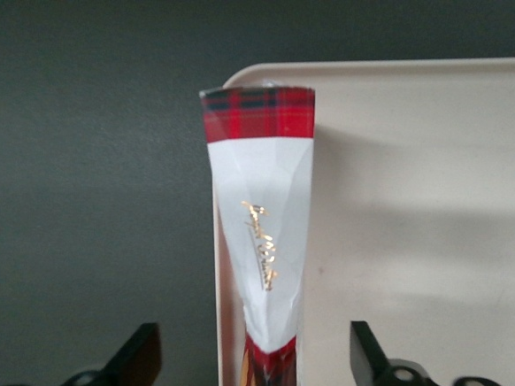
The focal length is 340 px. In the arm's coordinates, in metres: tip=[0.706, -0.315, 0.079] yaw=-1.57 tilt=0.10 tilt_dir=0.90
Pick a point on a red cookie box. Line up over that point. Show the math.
Red cookie box: pixel (262, 256)
Spot straight below the gripper: (252, 326)
Gap right in the picture ≈ 0.010 m
Gap up in the picture ≈ 0.044 m
Picture right, in the arm's axes = (cos(yaw), sin(yaw)) = (cos(-1.57), sin(-1.57)) = (0.001, -1.000)
Picture up, in the arm's axes = (-sin(yaw), cos(yaw)) = (1.000, 0.001)
Move = gap right × picture right + gap up × picture up = 0.010 × (0.001, -1.000) + 0.044 × (1.000, 0.001) = (0.044, -0.010) m
Goal = tip + move = (0.706, -0.315) + (0.044, -0.010) = (0.750, -0.325) m
Distance to move = √(0.044² + (-0.010)²) = 0.045 m
Already lined up (within 0.02 m)? 0.045 ≥ 0.02, so no
